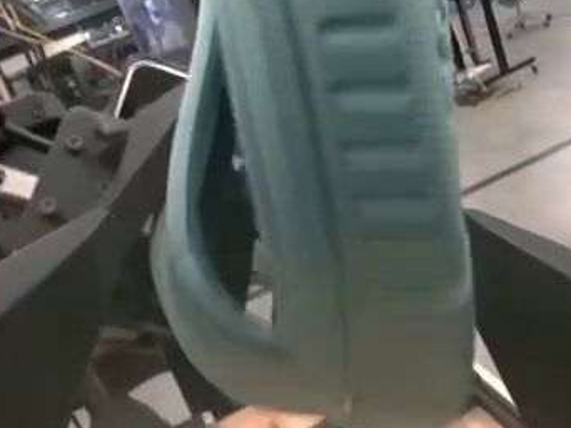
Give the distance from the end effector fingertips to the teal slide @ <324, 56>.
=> It measures 0.05 metres.
